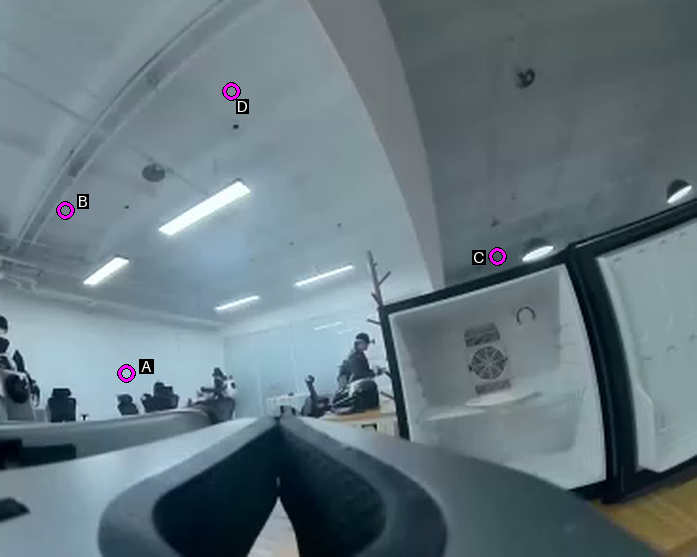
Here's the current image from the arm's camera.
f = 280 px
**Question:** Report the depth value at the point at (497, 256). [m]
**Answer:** 5.59

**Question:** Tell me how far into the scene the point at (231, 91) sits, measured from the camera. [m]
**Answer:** 2.17

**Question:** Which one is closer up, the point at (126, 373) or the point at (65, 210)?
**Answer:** point at (65, 210)

